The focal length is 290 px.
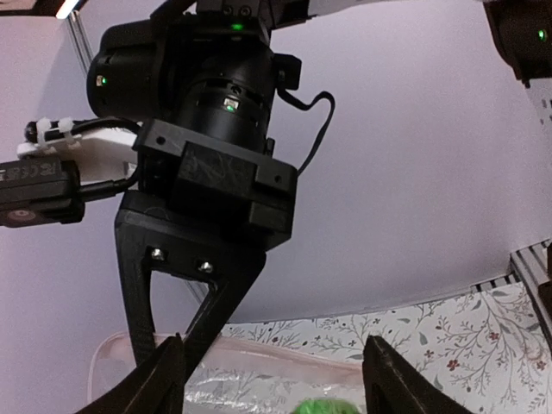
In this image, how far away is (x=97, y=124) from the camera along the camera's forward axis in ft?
0.360

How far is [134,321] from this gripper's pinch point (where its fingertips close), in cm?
5.9

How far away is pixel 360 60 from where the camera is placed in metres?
0.425

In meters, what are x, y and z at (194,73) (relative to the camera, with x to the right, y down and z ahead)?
(-0.047, -0.077, 0.160)

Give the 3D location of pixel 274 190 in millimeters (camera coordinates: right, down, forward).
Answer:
(1, -5, 111)

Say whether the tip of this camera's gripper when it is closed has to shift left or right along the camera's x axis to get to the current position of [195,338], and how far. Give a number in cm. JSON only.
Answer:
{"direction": "left", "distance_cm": 3.4}

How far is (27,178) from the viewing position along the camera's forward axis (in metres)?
0.098

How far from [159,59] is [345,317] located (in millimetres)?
532

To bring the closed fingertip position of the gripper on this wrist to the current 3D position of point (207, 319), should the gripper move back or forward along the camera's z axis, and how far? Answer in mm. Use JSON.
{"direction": "forward", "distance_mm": 25}

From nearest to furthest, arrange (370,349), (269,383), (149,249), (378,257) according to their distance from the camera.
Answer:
1. (370,349)
2. (149,249)
3. (269,383)
4. (378,257)

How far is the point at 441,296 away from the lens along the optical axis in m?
0.468

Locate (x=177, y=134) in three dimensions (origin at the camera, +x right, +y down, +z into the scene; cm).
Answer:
(-3.4, -2.4, 9.9)

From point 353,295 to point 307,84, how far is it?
17.01 inches

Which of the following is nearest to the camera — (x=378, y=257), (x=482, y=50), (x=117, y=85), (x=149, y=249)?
(x=149, y=249)

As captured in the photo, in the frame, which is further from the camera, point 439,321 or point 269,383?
point 269,383

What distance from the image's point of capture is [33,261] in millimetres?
411

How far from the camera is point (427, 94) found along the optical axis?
0.407 metres

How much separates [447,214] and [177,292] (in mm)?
635

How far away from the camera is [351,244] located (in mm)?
552

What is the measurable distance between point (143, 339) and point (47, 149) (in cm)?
9.4

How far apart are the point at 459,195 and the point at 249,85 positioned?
0.451 m

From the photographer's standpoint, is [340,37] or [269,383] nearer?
[340,37]

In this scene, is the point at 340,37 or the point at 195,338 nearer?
the point at 195,338

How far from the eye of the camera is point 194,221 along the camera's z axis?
0.393 feet

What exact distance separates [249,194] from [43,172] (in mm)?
93

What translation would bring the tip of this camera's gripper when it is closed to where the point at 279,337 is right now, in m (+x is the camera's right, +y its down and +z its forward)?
(0.011, 0.225, 0.469)

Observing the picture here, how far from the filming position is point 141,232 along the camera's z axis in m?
0.109
